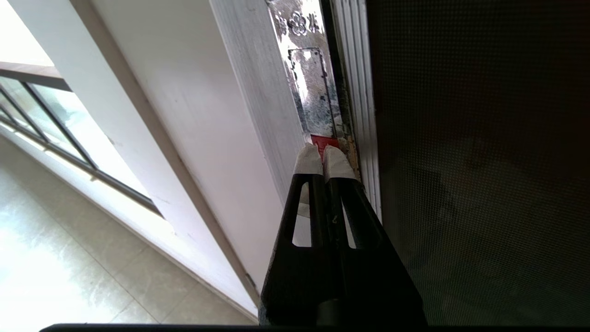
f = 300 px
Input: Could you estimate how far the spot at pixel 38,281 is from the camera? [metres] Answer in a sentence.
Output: I'd estimate 2.14 metres.
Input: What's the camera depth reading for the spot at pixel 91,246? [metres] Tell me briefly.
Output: Maybe 2.24 metres.
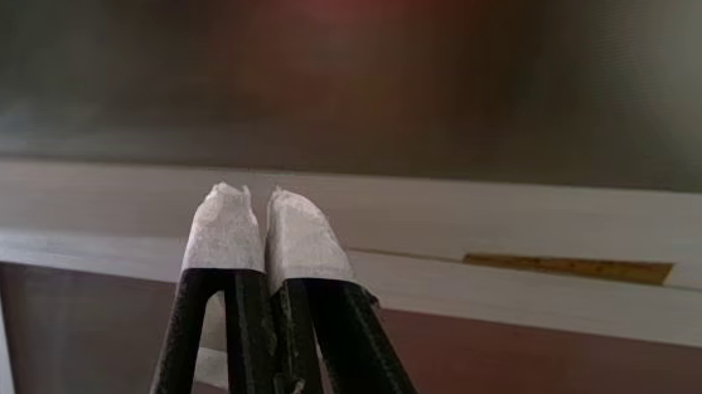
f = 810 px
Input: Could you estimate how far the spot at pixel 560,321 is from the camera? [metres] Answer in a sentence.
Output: I'd estimate 0.39 metres.
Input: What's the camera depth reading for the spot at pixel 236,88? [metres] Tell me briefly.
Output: Maybe 0.34 metres.
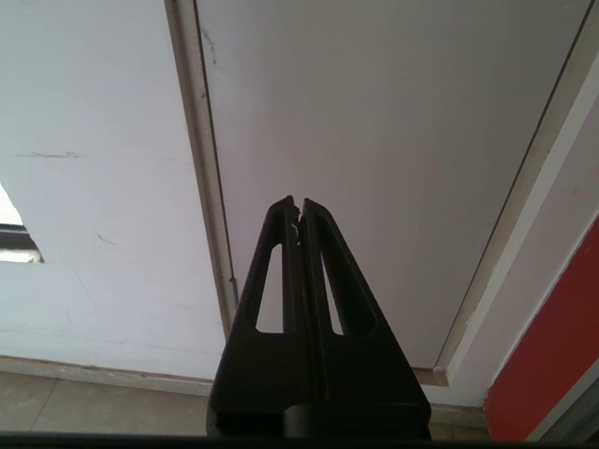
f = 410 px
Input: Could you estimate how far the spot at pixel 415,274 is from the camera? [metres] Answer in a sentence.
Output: I'd estimate 0.86 metres.
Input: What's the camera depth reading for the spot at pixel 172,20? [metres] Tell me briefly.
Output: Maybe 0.55 metres.
